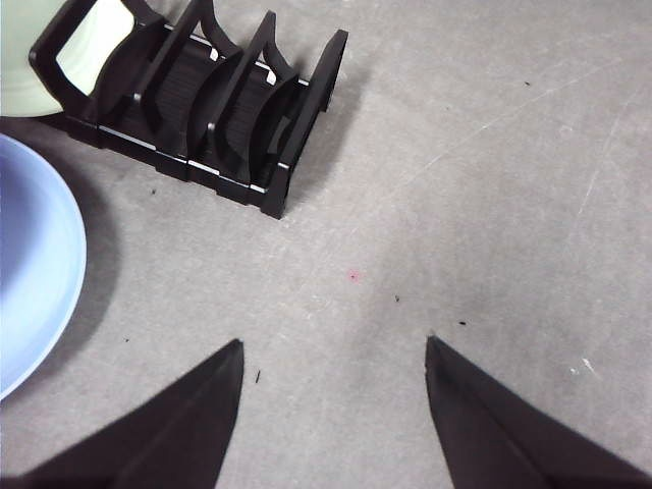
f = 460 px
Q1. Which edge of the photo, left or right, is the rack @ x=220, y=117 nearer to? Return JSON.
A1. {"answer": "left"}

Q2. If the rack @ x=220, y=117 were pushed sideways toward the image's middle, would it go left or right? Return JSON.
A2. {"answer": "right"}

